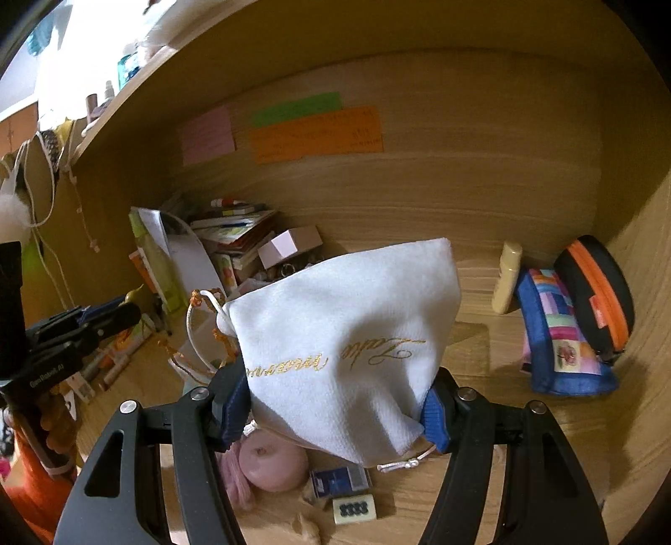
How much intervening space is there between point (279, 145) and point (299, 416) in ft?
1.217

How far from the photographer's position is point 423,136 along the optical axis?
271 millimetres

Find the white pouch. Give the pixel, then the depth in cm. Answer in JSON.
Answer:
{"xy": [344, 348], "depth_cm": 7.8}

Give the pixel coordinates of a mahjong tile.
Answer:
(355, 508)

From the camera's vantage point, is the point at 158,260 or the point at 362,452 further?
the point at 158,260

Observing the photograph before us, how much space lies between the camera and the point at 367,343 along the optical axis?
80 millimetres

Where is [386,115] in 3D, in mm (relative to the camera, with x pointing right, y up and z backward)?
(69, 203, -272)

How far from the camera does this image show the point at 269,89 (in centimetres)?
29.5

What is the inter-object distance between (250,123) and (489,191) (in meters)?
0.360

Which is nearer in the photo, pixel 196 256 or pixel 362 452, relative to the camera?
pixel 362 452

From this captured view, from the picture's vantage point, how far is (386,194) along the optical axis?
1.100ft

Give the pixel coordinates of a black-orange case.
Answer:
(596,294)

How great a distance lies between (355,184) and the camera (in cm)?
34.3

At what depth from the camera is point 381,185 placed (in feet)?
1.084

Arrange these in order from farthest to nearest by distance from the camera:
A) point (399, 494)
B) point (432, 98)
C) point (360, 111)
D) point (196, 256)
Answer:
point (196, 256)
point (360, 111)
point (432, 98)
point (399, 494)

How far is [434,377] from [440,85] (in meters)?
0.313

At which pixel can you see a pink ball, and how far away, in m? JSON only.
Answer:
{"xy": [273, 463], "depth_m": 0.169}

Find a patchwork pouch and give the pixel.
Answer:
(554,331)

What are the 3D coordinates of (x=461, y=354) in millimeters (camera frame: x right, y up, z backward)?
(157, -92, -274)

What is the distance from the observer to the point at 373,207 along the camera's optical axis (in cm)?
35.4

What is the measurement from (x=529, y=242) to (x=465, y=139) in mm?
166

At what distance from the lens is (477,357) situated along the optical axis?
0.866 feet
